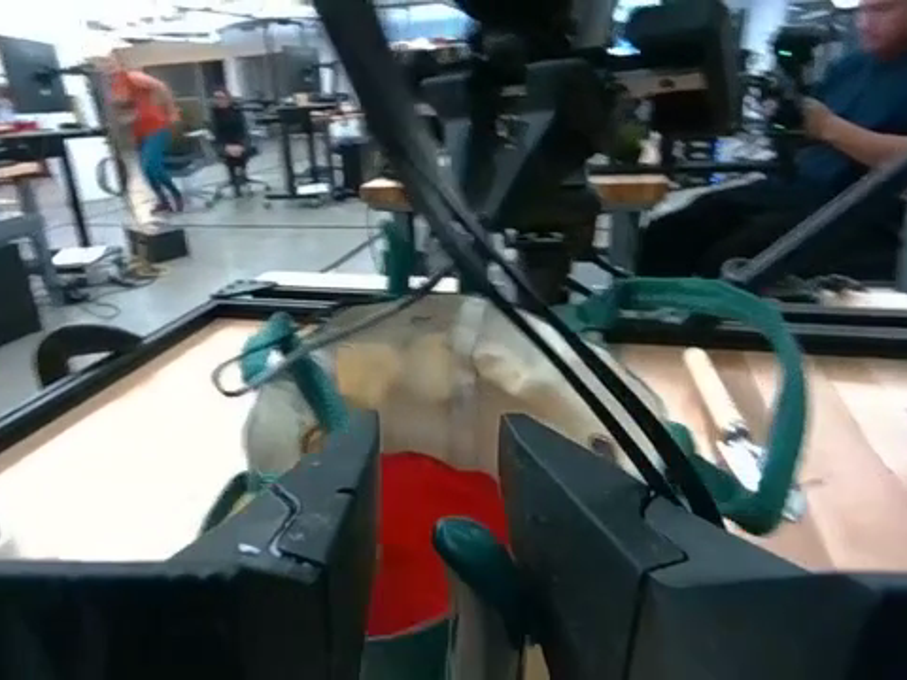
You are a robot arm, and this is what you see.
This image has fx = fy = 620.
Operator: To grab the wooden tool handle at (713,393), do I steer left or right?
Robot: That's right.
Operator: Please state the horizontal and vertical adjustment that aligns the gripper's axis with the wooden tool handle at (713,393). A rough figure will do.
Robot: You'd move 22 centimeters to the right and 12 centimeters down.
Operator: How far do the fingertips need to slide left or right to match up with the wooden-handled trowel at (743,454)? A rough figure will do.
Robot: My estimate is 21 centimeters to the right.
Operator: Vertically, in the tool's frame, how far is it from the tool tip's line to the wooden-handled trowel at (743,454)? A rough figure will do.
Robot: Go 13 centimeters down.
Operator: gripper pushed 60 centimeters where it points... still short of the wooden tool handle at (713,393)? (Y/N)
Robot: N
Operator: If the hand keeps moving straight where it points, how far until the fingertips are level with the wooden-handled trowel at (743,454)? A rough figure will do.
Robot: It's 23 centimeters.
